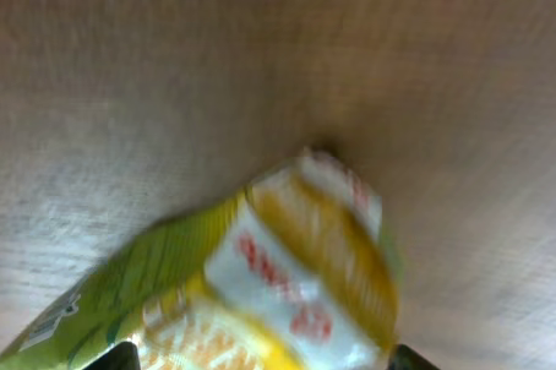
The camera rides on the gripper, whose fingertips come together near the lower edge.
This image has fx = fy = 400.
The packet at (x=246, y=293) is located 1.7 centimetres from the end effector's fingertips.
